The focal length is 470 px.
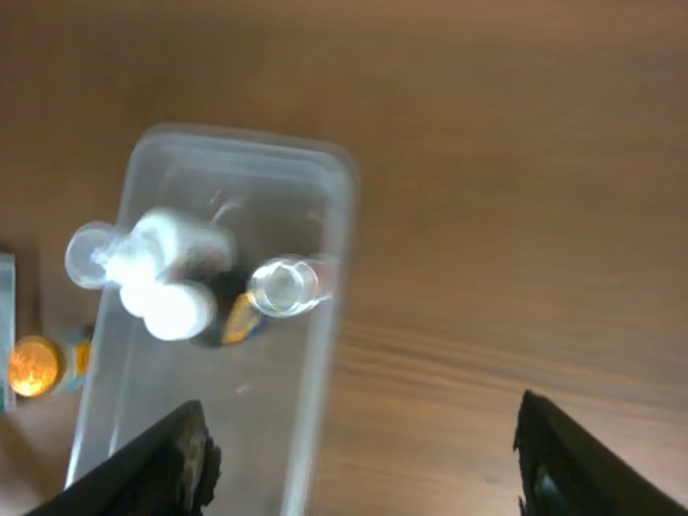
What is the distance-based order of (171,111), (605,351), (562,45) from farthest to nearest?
1. (171,111)
2. (562,45)
3. (605,351)

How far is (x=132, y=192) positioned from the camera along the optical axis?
278 millimetres

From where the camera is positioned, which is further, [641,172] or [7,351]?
[7,351]

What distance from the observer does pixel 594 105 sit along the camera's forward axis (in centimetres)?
34.5

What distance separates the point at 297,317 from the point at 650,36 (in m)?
0.34

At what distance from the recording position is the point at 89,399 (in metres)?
0.36

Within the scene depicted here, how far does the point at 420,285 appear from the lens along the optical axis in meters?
0.35

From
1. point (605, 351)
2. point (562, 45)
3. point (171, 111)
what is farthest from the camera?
point (171, 111)

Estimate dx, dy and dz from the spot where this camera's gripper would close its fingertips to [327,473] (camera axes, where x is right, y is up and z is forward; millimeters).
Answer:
(-12, -125, 249)

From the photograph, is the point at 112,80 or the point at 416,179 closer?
the point at 416,179

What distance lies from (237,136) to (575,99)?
0.865 ft

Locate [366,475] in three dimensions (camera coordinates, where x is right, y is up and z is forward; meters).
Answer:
(0.016, -0.159, 0.340)

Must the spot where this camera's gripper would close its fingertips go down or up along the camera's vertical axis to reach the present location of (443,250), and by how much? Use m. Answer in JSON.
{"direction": "up", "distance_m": 0.040}

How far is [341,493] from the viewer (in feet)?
1.12

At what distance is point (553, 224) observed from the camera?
34.1 cm

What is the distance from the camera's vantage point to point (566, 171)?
343mm

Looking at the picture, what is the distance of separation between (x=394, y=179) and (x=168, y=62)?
219mm

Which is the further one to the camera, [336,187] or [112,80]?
[112,80]

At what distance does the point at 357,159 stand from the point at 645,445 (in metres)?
0.29

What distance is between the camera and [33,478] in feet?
1.22

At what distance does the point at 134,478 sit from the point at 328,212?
1.000 feet

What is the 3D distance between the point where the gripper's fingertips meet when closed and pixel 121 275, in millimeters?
186

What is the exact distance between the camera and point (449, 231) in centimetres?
34.9

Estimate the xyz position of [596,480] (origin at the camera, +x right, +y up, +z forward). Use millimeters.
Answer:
(35, -31, 65)

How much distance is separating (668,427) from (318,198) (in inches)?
11.69

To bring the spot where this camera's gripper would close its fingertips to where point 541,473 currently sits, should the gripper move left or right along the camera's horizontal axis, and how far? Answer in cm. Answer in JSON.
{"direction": "right", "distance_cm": 3.5}

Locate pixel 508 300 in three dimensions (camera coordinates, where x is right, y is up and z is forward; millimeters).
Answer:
(120, -31, 340)
